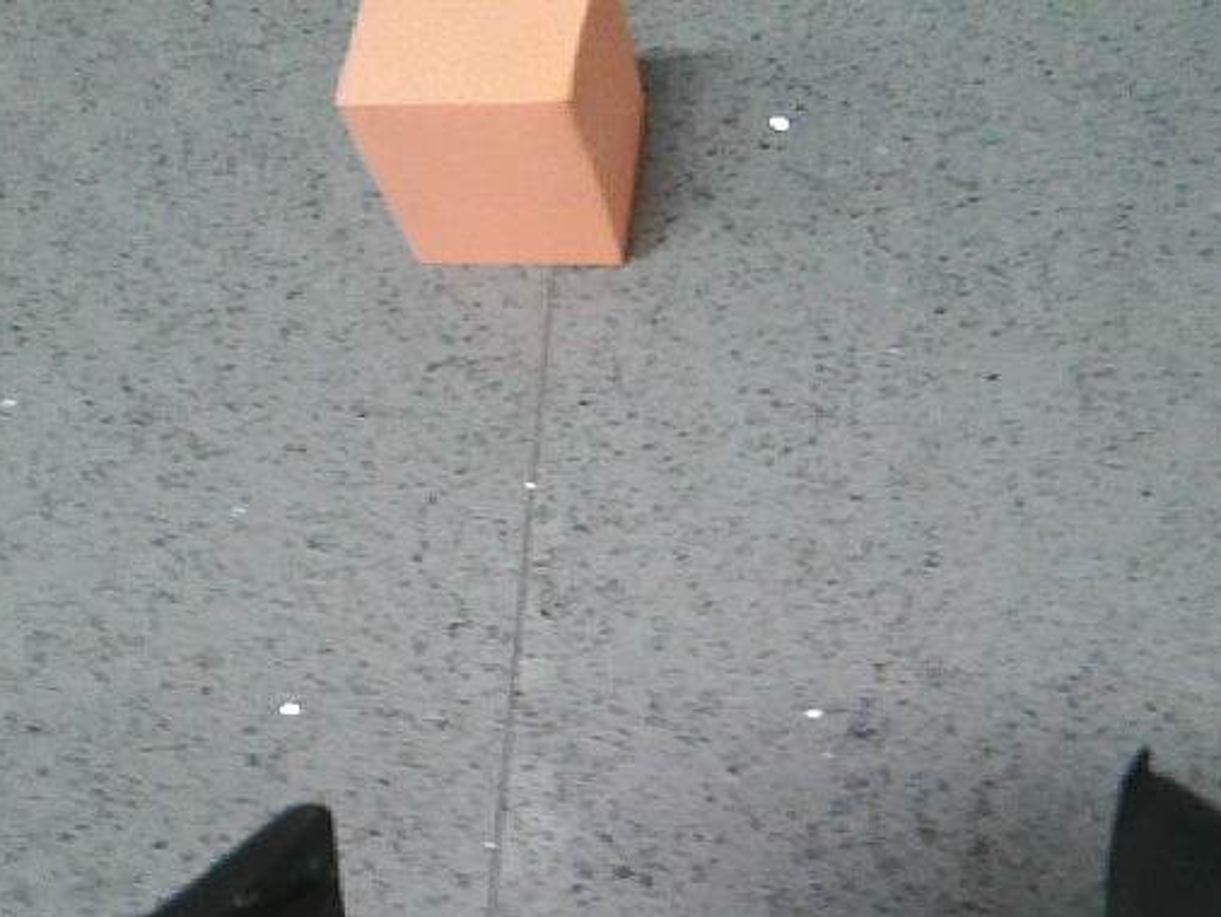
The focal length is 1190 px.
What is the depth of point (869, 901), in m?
0.262
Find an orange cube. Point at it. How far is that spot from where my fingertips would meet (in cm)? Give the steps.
Where the fingertips would meet: at (734, 877), depth ≈ 11.7 cm
Orange cube: at (488, 109), depth ≈ 28.7 cm
Ahead = object depth - fingertip depth = 28.7 - 11.7 = 17.0 cm
Right of the fingertips ≈ -5.5 cm
Down from the fingertips ≈ -13.8 cm
Straight-line distance = √(ahead² + right² + down²) = √(17.0² + (-5.5)² + (-13.8)²) = 22.6 cm
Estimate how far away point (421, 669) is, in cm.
29.4
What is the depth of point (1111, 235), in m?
0.324
